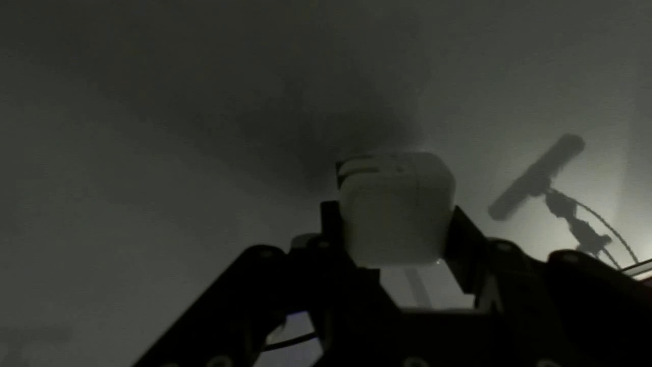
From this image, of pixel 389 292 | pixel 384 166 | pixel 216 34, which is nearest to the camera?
pixel 216 34

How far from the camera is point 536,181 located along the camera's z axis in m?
0.20

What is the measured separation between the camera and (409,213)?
14.3 cm

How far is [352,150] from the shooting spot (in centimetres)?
16.3

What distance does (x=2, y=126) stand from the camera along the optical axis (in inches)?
5.10

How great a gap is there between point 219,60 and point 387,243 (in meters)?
0.09

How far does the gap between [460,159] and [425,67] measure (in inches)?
2.16

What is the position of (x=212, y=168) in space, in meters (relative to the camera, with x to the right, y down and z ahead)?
(-0.048, -0.007, 0.157)

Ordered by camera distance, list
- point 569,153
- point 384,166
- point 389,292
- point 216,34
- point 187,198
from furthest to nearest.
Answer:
1. point 389,292
2. point 569,153
3. point 187,198
4. point 384,166
5. point 216,34

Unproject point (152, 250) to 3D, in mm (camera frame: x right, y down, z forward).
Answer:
(-85, 32, 182)

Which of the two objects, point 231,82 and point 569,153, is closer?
point 231,82

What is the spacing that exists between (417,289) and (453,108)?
0.14 meters

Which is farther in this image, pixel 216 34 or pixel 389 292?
pixel 389 292

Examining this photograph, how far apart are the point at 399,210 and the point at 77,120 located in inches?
4.77

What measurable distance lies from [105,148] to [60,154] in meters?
0.02

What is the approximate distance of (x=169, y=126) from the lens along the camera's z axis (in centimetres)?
14.1

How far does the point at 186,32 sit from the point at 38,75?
50 mm

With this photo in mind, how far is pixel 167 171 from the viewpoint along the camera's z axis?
0.505 ft

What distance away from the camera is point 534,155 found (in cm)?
18.6

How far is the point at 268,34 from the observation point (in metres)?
0.13

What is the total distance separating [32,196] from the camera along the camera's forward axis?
150 millimetres

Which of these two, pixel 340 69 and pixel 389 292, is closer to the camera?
pixel 340 69

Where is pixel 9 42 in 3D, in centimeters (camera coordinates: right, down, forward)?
(-9.6, -4.3, 11.3)
